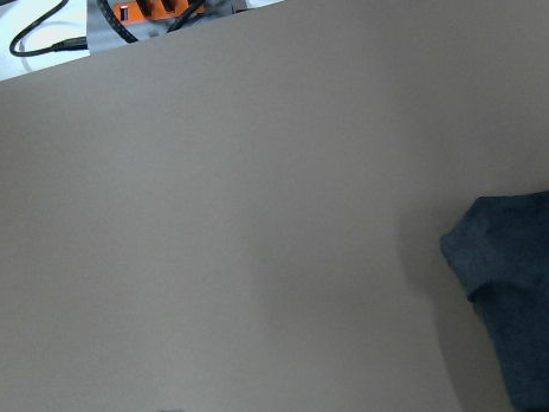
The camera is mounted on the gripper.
depth from camera for pixel 197,309
Give it in cm. Just the number. 27.9
Say the depth of pixel 406,366. Give it in cm. Just the number. 26.0
What distance separates pixel 320,197 from the camera (cm)? Just the number. 29.2
So how far away from us is pixel 81,147 in this picture (cm)? Just the number. 31.4
is pixel 459,148 closer than 40 cm to the camera
Yes or no? yes
what depth is pixel 156,382 at
Give it in cm. Just the number. 26.8
Determine whether pixel 254,158 is positioned at a distance of less than 61 cm from the camera. Yes or no? yes
